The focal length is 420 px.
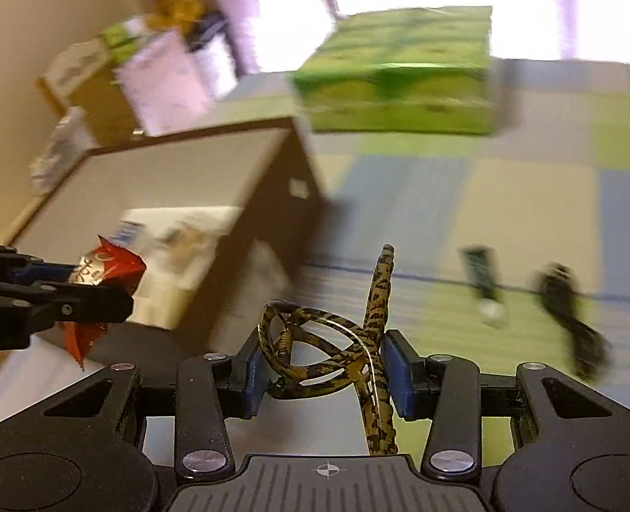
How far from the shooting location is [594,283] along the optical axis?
289 mm

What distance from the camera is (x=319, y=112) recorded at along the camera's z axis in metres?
0.531

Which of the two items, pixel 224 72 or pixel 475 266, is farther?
pixel 224 72

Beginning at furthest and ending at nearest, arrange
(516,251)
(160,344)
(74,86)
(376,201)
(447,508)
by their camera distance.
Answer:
(74,86), (376,201), (516,251), (160,344), (447,508)

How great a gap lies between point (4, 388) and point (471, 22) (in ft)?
2.524

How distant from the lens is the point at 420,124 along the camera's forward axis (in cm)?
48.1

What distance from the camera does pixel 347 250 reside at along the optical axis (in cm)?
40.4

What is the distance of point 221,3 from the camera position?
1.491 metres

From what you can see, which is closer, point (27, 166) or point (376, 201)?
point (376, 201)

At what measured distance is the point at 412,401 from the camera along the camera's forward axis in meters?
0.095

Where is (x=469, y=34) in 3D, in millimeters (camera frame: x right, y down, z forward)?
(193, -276, 454)

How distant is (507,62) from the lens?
1.821ft

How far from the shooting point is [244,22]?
1525mm

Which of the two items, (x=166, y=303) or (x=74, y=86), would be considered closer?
(x=166, y=303)

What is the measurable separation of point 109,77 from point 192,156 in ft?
2.922

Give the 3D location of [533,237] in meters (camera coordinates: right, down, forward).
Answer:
(0.193, -0.015, 0.342)

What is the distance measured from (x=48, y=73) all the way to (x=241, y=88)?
968 millimetres

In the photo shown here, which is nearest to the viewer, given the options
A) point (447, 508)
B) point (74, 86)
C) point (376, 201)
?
point (447, 508)

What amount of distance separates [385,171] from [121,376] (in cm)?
42.0

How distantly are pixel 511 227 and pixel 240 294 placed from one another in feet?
0.800

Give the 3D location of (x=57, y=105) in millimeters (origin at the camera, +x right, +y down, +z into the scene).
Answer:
(-920, -525, 1246)

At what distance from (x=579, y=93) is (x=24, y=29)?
192.3cm

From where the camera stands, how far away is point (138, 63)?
44.84 inches
